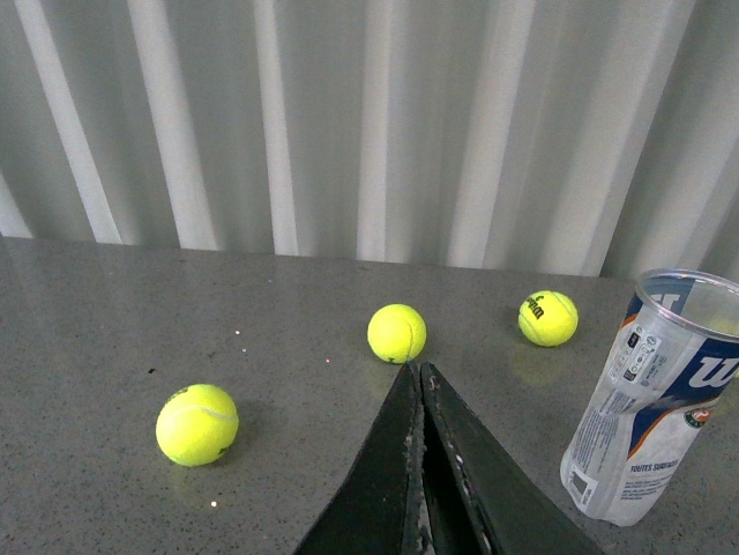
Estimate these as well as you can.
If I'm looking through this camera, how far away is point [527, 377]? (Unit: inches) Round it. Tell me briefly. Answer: Measured from the camera, point [527, 377] is 21 in away.
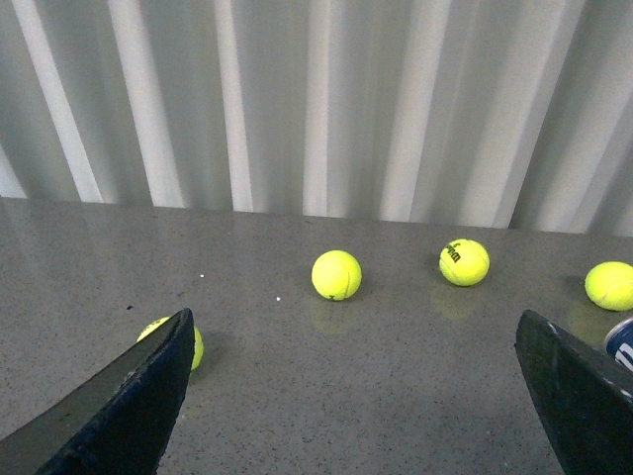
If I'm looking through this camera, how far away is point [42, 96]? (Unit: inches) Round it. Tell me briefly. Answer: Measured from the camera, point [42, 96] is 26 in away.
